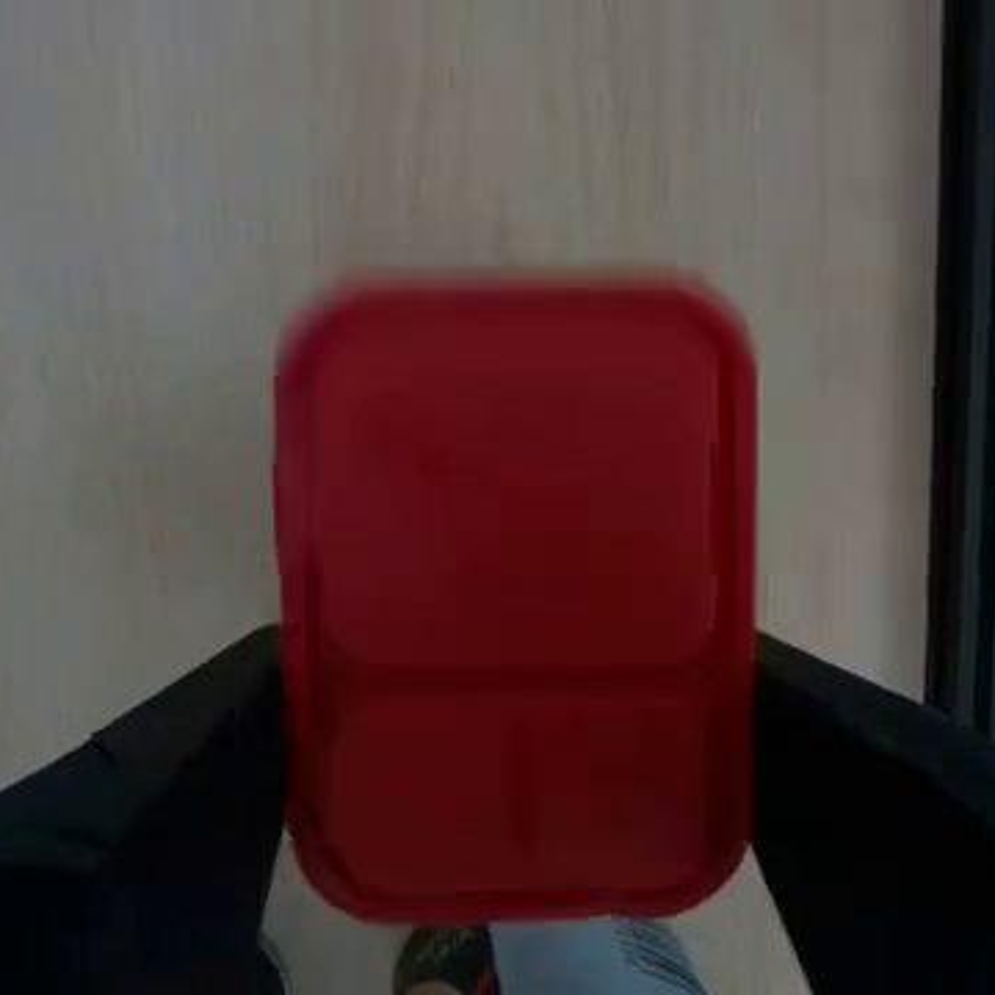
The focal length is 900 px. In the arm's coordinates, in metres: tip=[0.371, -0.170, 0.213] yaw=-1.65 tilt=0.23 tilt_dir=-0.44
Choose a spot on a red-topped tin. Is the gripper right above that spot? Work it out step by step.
Red-topped tin: pixel (515, 598)
Going straight down, the gripper lands at: (506, 654)
Error right in the image ≈ -0.003 m
Error up in the image ≈ 0.013 m
Image right, in the arm's axes = (cos(yaw), sin(yaw)) = (cos(-1.65), sin(-1.65)) = (-0.079, -0.997)
Image up, in the arm's axes = (-sin(yaw), cos(yaw)) = (0.997, -0.079)
Move = error right × image right + error up × image up = -0.003 × (-0.079, -0.997) + 0.013 × (0.997, -0.079) = (0.013, 0.002) m
Target = tip + move = (0.371, -0.170) + (0.013, 0.002) = (0.384, -0.168) m
Length of the move = √(0.013² + 0.002²) = 0.013 m
Lined up (within 0.02 m)? 0.013 < 0.02, so yes
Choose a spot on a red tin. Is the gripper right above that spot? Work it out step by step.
Red tin: pixel (330, 664)
Going straight down, the gripper lands at: (506, 654)
Error right in the image ≈ -0.022 m
Error up in the image ≈ 0.006 m
Image right, in the arm's axes = (cos(yaw), sin(yaw)) = (cos(-1.65), sin(-1.65)) = (-0.079, -0.997)
Image up, in the arm's axes = (-sin(yaw), cos(yaw)) = (0.997, -0.079)
Move = error right × image right + error up × image up = -0.022 × (-0.079, -0.997) + 0.006 × (0.997, -0.079) = (0.008, 0.021) m
Target = tip + move = (0.371, -0.170) + (0.008, 0.021) = (0.379, -0.149) m
Length of the move = √(0.008² + 0.021²) = 0.022 m
Lined up (within 0.02 m)? 0.022 ≥ 0.02, so no
